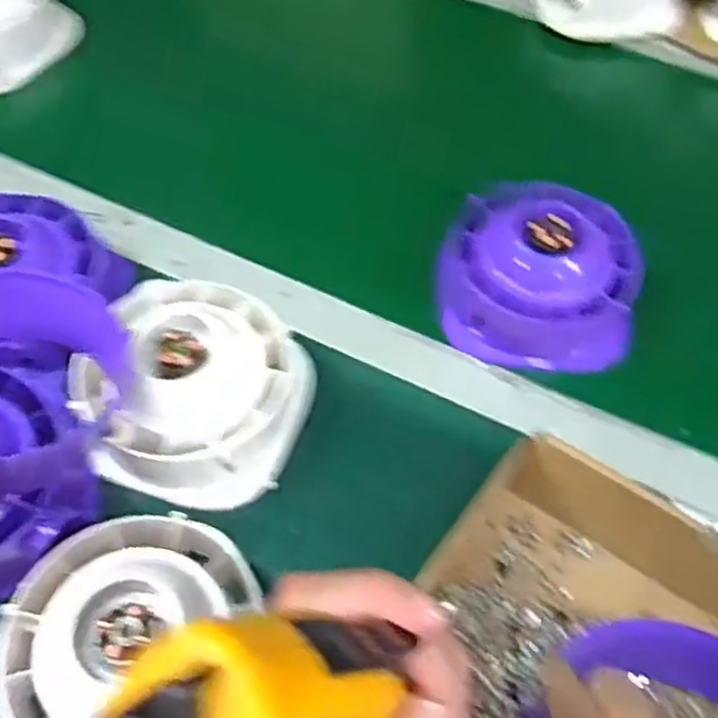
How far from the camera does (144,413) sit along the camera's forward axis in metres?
0.454

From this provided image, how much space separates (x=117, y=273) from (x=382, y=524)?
0.807ft

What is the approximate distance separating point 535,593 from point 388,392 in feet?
0.489

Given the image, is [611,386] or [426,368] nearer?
[426,368]

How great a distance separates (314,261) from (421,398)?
68.1 cm

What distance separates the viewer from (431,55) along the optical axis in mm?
968

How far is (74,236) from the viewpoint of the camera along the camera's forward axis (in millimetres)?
528

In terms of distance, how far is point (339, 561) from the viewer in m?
0.473

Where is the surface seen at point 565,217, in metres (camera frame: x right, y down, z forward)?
(0.141, -0.097, 0.526)

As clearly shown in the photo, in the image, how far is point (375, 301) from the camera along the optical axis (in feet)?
3.643

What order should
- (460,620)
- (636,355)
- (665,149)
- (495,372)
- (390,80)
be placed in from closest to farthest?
(460,620) < (495,372) < (665,149) < (636,355) < (390,80)

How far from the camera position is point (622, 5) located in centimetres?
71.4

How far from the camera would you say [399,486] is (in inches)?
18.82

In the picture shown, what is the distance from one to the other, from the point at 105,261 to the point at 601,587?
0.379 metres

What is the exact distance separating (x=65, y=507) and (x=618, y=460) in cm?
34.8

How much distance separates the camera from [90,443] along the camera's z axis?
1.452 ft

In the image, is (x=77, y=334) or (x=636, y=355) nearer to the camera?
(x=77, y=334)

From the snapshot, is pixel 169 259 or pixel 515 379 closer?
pixel 515 379

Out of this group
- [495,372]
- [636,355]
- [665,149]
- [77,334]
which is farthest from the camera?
[636,355]

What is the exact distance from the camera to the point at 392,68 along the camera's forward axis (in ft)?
3.304

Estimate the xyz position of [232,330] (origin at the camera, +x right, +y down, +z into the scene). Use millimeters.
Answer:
(-79, -18, 479)

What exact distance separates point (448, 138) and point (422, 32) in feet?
0.436

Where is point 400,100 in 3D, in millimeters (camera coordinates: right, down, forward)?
(55, -341, 1016)
